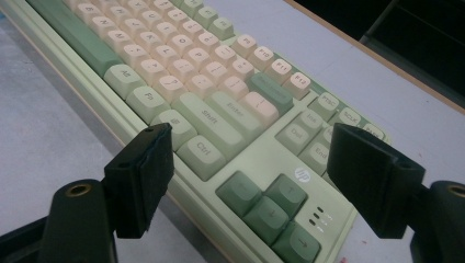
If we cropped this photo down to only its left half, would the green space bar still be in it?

yes

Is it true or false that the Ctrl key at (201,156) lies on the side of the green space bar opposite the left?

true

